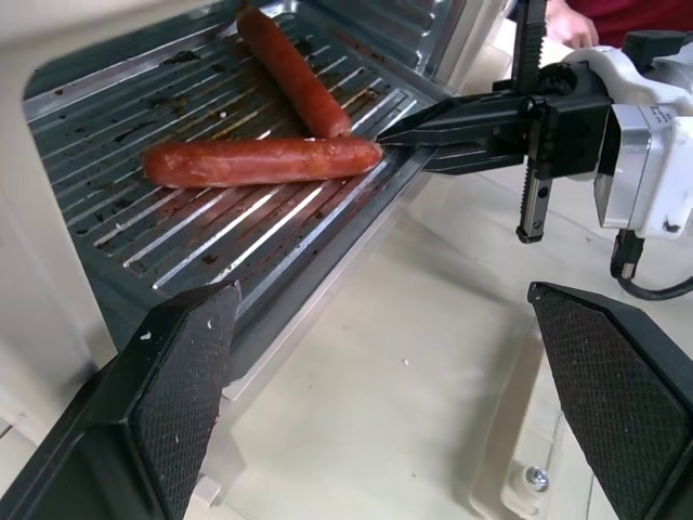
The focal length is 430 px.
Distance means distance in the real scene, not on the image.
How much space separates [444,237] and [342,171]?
0.358 feet

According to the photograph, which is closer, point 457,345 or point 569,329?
point 569,329

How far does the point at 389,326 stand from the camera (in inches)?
9.28

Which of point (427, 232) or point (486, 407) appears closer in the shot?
point (486, 407)

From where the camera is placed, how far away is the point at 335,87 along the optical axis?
9.95 inches

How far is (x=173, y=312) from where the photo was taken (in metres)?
0.075

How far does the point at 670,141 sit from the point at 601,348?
116mm

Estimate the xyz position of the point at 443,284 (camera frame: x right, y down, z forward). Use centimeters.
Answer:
(5.9, 1.4, 26.2)

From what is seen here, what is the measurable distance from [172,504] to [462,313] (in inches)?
8.28

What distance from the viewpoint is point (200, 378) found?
0.077 metres

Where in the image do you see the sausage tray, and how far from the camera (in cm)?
(255, 200), 19.7 cm

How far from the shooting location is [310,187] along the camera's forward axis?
206 mm

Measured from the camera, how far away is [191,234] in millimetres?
179

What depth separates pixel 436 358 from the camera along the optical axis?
231 millimetres

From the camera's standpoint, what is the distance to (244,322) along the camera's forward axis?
0.162 meters

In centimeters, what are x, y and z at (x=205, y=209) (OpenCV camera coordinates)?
(-6.2, -2.3, 18.8)

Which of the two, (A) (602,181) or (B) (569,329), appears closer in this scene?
(B) (569,329)

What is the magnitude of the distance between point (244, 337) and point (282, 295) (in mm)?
23
